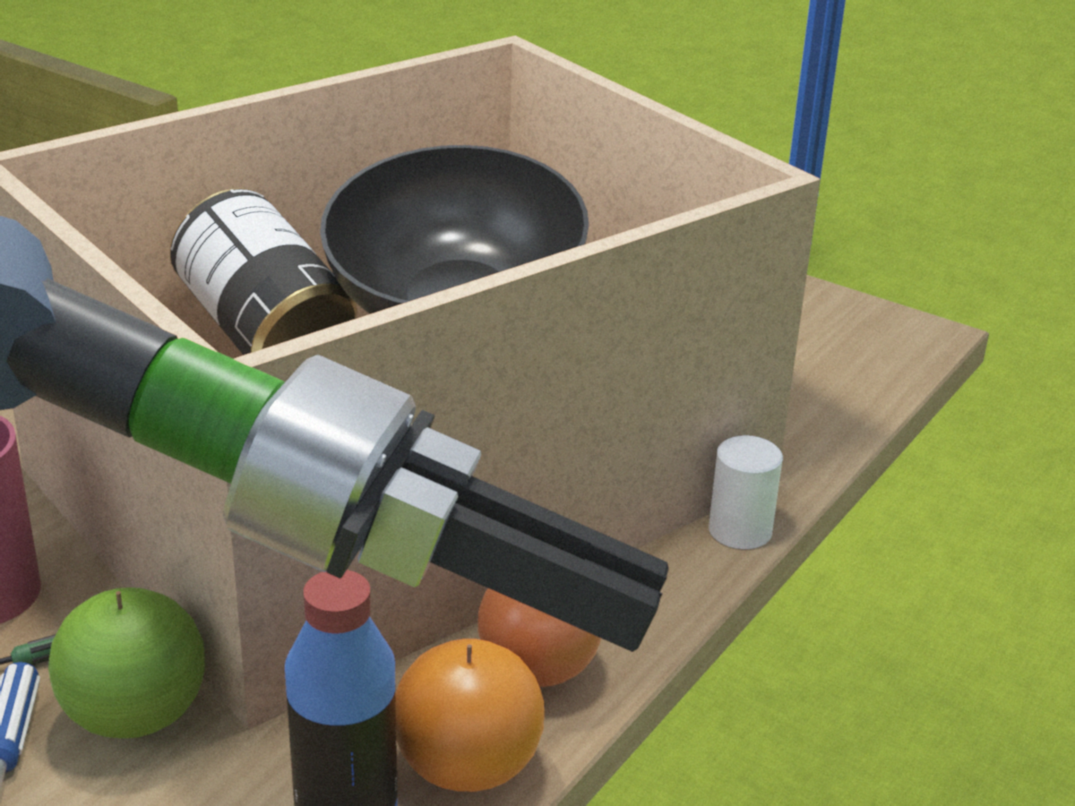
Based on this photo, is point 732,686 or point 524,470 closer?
point 524,470

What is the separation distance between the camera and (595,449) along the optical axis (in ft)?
3.02

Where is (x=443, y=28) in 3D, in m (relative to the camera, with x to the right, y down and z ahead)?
(-0.240, -0.962, 4.054)

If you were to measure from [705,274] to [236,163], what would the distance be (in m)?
0.32

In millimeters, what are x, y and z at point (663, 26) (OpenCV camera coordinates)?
(328, -983, 4124)

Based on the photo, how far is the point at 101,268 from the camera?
81.4cm

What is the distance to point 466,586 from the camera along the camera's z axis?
90.4cm

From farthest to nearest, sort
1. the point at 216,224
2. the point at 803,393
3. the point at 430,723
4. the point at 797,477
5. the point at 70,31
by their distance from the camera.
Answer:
the point at 70,31 → the point at 803,393 → the point at 797,477 → the point at 216,224 → the point at 430,723

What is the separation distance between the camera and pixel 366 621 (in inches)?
28.32

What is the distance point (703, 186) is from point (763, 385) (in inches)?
5.23

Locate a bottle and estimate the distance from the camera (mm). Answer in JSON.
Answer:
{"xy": [341, 699], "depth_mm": 719}

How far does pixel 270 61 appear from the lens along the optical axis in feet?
12.49

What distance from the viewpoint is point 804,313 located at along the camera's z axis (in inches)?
49.54

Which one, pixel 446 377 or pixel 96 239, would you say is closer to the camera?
pixel 446 377

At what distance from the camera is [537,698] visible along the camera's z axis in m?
0.80

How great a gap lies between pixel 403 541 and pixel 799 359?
693 millimetres

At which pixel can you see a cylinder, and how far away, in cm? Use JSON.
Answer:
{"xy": [744, 492], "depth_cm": 96.9}

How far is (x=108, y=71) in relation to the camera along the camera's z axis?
3716 mm

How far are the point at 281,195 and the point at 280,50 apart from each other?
9.652 feet
